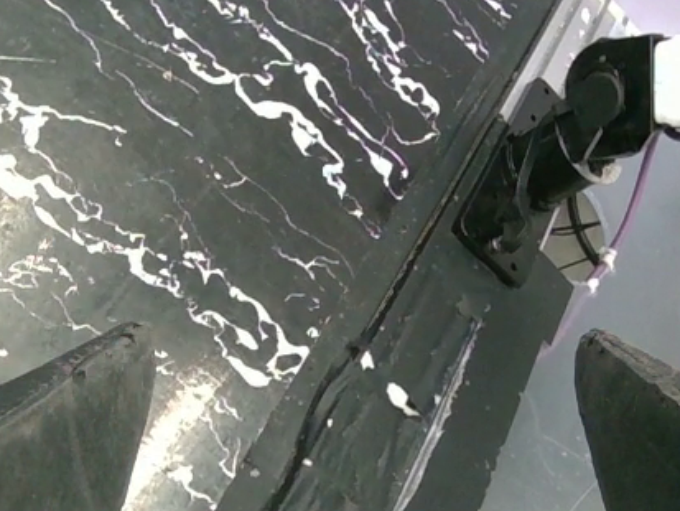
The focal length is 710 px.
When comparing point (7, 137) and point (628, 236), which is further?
point (628, 236)

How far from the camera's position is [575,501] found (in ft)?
1.607

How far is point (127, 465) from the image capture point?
137 millimetres

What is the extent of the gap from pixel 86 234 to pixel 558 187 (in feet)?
1.104

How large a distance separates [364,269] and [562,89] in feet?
1.022

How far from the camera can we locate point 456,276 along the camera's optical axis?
499mm

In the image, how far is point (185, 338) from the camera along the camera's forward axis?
37.8cm

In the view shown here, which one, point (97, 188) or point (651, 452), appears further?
point (97, 188)

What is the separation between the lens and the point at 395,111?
51.7 cm

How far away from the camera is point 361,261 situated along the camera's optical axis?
457 millimetres

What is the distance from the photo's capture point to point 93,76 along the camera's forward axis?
0.396 m

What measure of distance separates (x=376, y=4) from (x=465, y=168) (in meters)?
0.143

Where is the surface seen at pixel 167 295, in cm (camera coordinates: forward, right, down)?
(38.0, -9.1, 2.1)

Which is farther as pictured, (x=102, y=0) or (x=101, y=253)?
(x=102, y=0)

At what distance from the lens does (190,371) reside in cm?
37.4

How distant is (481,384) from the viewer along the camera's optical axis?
18.80 inches

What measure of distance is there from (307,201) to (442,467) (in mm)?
185

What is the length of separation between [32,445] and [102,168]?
0.999 feet

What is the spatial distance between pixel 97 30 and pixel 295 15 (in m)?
0.142

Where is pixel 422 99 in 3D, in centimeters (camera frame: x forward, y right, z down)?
(53.6, 6.3, -11.8)

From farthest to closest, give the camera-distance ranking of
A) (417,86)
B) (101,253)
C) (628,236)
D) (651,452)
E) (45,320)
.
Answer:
(628,236) → (417,86) → (101,253) → (45,320) → (651,452)

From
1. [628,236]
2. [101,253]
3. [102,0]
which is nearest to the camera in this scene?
[101,253]

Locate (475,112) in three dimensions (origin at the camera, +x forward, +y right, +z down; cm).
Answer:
(56.5, 10.9, -11.4)
